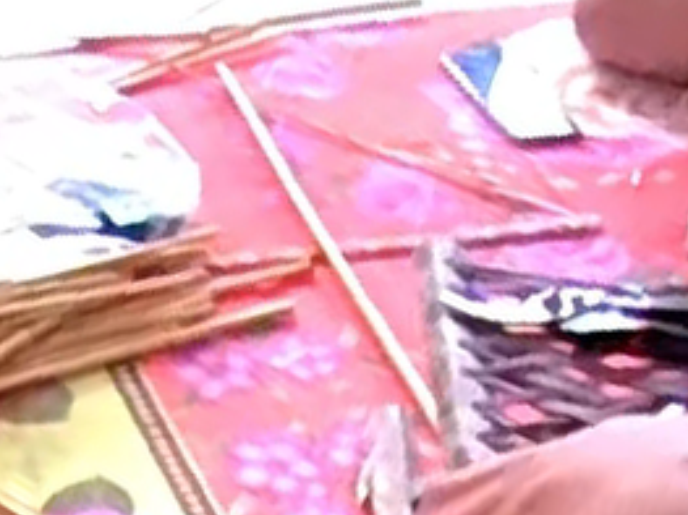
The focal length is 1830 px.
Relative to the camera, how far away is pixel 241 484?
1.21 m

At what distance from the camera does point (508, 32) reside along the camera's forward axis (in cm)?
174.9

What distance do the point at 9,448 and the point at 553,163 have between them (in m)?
0.59

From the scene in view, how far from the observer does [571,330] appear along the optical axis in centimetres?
109.6

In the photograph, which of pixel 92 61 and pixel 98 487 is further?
pixel 92 61

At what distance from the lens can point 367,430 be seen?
1249 millimetres

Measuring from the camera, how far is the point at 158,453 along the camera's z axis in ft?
3.98

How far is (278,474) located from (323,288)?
0.22 m

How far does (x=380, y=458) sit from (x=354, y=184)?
1.287 ft

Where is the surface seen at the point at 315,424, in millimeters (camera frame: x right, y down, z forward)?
(-20, 117, 1275)

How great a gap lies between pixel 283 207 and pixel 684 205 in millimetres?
337

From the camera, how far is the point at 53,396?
126.3 cm

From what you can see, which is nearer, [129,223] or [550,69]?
[129,223]

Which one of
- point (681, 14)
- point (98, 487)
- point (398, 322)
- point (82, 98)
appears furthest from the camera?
point (681, 14)

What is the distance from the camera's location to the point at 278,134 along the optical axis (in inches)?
62.01

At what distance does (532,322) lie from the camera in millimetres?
1103

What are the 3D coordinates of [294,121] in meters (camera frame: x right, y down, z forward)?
(-0.043, -0.117, 1.584)

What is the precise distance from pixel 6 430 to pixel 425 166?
1.605 feet

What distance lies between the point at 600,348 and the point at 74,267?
0.42m

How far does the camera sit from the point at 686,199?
154.9 centimetres

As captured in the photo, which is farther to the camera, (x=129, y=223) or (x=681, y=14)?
(x=681, y=14)

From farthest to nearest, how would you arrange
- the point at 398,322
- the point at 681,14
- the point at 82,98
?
the point at 681,14 > the point at 82,98 > the point at 398,322

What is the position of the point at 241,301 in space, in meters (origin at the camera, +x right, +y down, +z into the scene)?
(-0.076, 0.033, 1.368)
